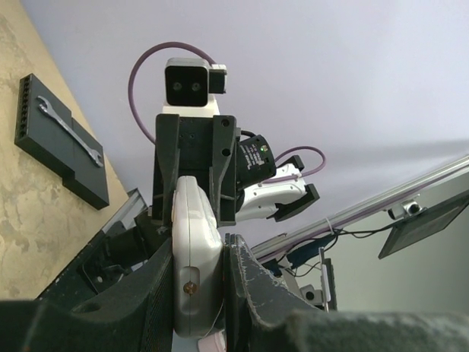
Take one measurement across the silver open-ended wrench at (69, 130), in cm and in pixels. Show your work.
True size ≈ 16.9 cm
Endpoints: (37, 98), (102, 163)
Size in the image = √((102 − 37)² + (163 − 98)²) = 92 px
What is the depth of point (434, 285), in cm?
266.1
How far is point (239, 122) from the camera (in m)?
0.80
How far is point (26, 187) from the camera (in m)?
0.45
